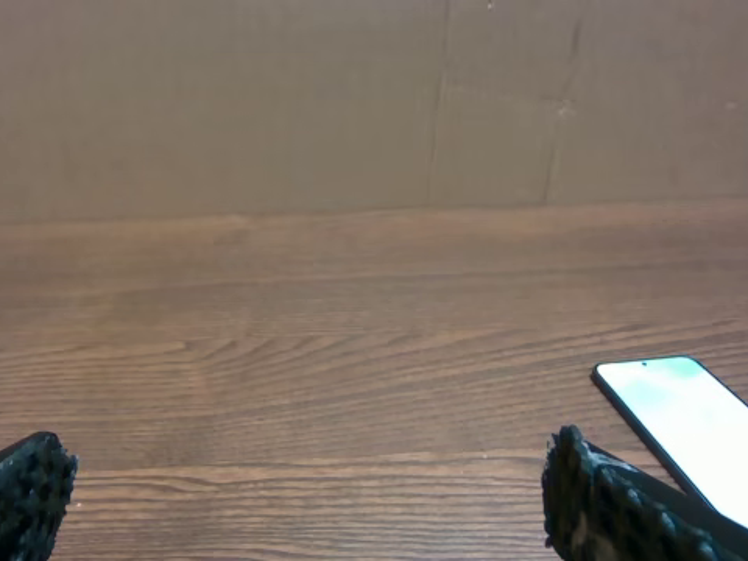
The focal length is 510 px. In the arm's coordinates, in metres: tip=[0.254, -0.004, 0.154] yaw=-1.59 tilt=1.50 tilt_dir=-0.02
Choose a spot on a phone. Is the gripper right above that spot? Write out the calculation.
Phone: pixel (730, 458)
Going straight down, the gripper lands: below the picture
Offset right in the picture ≈ 0.235 m
Offset up in the picture ≈ 0.131 m
Picture right, in the arm's axes = (cos(yaw), sin(yaw)) = (cos(-1.59), sin(-1.59)) = (-0.019, -1.000)
Picture up, in the arm's axes = (-sin(yaw), cos(yaw)) = (1.000, -0.019)
Move = offset right × picture right + offset up × picture up = 0.235 × (-0.019, -1.000) + 0.131 × (1.000, -0.019) = (0.127, -0.237) m
Target = tip + move = (0.254, -0.004) + (0.127, -0.237) = (0.381, -0.241) m
Length of the move = √(0.127² + (-0.237)²) = 0.269 m
Lined up (within 0.02 m)? 0.269 ≥ 0.02, so no
